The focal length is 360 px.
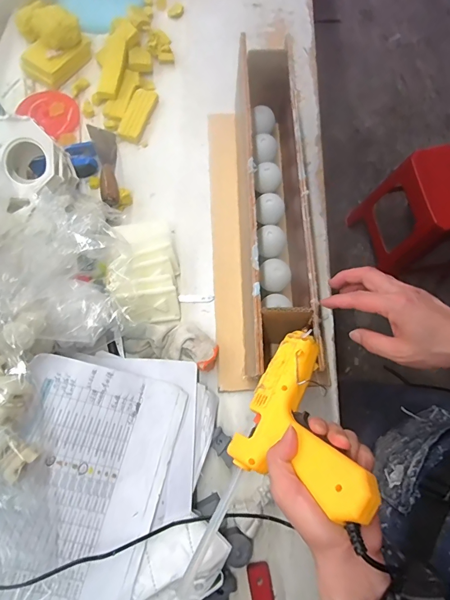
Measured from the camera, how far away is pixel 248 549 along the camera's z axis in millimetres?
482

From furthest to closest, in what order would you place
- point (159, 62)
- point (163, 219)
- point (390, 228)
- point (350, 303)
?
1. point (390, 228)
2. point (159, 62)
3. point (163, 219)
4. point (350, 303)

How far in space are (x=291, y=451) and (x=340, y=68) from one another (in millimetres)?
1979

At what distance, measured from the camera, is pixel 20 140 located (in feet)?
1.747

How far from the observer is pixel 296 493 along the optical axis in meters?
0.306

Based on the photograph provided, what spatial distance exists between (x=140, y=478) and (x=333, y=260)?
1.280m

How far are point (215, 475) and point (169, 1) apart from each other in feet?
3.139

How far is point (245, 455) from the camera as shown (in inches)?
14.67

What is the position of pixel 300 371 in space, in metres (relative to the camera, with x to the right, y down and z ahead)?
(0.081, 0.077, 0.389)

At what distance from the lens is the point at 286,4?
31.79 inches

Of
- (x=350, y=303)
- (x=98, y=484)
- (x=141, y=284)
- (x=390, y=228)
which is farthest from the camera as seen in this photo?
(x=390, y=228)

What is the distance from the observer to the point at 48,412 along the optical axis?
1.552 ft

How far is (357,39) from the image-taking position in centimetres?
183.7

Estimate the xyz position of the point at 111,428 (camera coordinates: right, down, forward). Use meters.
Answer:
(-0.154, 0.175, 0.490)

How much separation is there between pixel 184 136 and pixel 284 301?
38.4 centimetres

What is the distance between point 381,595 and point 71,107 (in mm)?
850

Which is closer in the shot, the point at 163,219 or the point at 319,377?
the point at 319,377

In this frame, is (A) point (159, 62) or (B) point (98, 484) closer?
(B) point (98, 484)

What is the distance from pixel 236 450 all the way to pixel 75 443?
0.224 meters

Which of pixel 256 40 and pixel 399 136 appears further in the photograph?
pixel 399 136

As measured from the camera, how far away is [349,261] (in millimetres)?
1529

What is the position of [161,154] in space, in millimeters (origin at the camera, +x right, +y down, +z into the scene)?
(-121, -278, 688)

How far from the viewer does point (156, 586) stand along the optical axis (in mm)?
421
